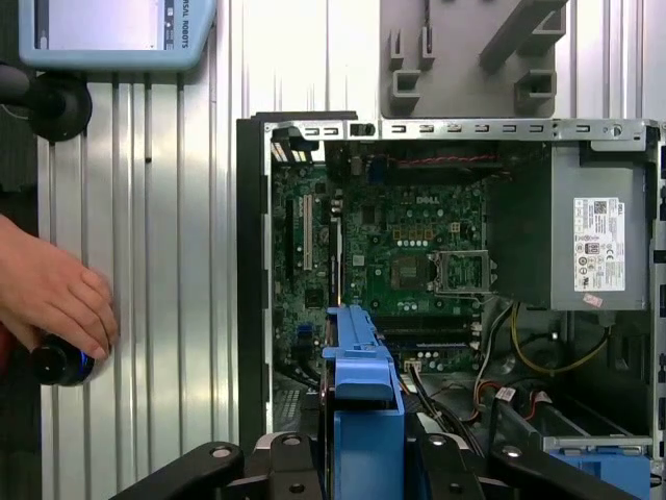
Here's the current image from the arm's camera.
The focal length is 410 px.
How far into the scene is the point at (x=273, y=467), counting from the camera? 10 cm
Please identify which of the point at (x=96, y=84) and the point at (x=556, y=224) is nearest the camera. The point at (x=556, y=224)
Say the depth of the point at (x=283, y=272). 49 cm
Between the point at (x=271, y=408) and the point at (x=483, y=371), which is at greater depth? The point at (x=483, y=371)
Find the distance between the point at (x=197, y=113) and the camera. 50 cm
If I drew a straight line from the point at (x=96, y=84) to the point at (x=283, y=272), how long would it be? 33 cm
